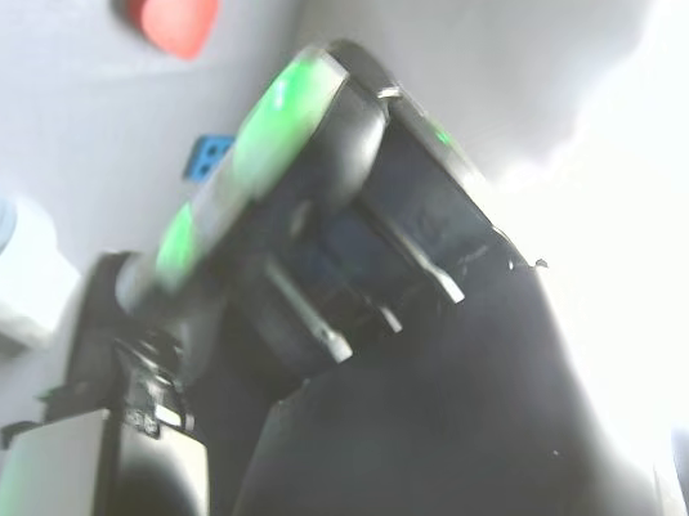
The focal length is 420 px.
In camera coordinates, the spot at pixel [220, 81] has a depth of 13 in.
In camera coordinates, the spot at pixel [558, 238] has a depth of 18 in.
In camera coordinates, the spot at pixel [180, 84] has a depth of 12 in.
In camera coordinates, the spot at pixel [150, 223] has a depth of 15 in.
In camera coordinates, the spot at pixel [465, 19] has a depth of 14 in.
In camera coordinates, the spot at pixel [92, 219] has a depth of 13 in.
